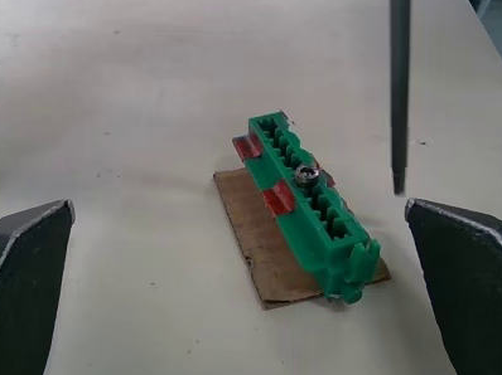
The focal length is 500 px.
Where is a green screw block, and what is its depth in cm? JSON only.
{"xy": [331, 244], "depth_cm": 9.0}
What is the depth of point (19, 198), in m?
0.12
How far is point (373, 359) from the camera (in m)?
0.09
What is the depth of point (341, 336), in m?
0.09
